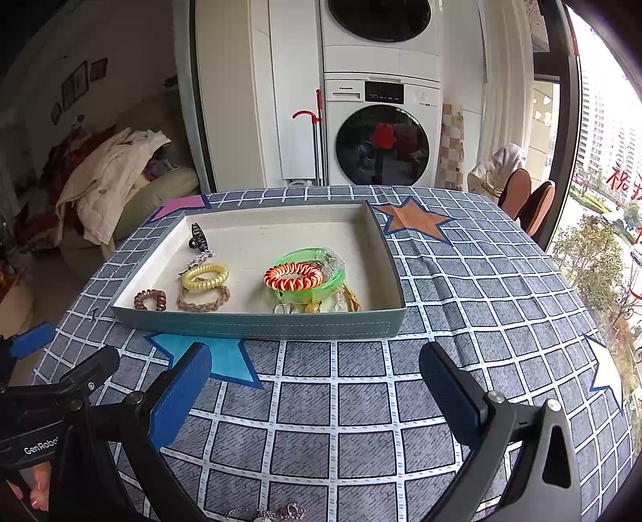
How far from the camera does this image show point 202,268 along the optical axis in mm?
278

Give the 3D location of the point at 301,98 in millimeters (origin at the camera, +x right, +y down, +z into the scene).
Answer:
(-64, -908, 1043)

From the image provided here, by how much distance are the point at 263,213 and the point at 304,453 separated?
314 mm

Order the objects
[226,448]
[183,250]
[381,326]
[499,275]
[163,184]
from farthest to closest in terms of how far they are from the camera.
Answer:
[163,184] → [183,250] → [499,275] → [381,326] → [226,448]

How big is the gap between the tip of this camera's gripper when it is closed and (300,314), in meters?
0.056

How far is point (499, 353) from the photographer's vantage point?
17.3 centimetres

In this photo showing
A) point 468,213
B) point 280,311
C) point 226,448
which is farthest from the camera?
point 468,213

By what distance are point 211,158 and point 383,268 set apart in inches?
42.49

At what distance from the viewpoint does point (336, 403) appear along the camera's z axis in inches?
6.38

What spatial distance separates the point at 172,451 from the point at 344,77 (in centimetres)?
137.3

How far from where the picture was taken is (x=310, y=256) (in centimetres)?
27.3

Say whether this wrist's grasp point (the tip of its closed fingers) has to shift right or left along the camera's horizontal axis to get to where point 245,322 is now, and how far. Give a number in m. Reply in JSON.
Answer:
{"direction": "left", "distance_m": 0.056}

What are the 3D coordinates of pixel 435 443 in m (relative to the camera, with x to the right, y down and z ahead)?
(0.084, 0.118, 0.126)

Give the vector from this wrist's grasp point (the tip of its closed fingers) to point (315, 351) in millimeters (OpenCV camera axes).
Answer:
(0, 27, 69)

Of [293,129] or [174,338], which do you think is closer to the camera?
[174,338]

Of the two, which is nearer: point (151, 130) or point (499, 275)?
point (499, 275)

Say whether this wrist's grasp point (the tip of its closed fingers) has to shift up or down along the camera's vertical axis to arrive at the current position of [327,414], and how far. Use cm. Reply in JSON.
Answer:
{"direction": "down", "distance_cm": 6.3}

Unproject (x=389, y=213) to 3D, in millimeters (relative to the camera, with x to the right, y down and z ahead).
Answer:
(124, -100, 383)

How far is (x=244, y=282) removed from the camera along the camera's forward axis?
26.6 cm

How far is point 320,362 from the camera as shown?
190 millimetres

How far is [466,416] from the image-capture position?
60 mm

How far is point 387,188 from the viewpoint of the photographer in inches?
18.35

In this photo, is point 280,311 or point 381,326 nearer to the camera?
point 381,326

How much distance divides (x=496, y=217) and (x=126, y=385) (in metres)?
0.609

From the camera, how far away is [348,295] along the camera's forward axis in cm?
23.7

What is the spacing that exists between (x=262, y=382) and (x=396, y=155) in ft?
4.196

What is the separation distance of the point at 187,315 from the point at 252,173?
3.284 feet
